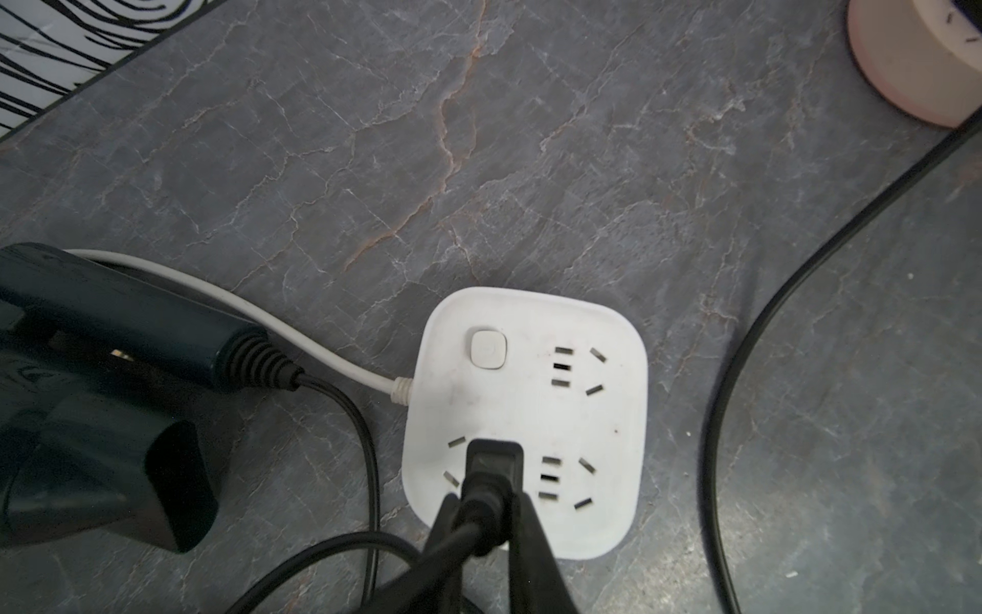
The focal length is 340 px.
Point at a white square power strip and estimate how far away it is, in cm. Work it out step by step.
Position in the image: (532, 404)
Edges: (407, 401), (644, 442)
Size in pixels = √((644 − 407)² + (442 − 401)²) = 241 px
Real size ≈ 9.8 cm
Distance = focal length × real size ÷ size in pixels = 340 × 9.8 ÷ 241 = 13.8 cm
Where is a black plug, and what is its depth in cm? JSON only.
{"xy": [495, 460], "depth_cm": 10.4}
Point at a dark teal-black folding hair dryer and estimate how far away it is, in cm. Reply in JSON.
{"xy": [106, 372], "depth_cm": 14.9}
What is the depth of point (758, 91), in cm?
19.0
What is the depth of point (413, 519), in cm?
16.6
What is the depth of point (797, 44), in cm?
19.2
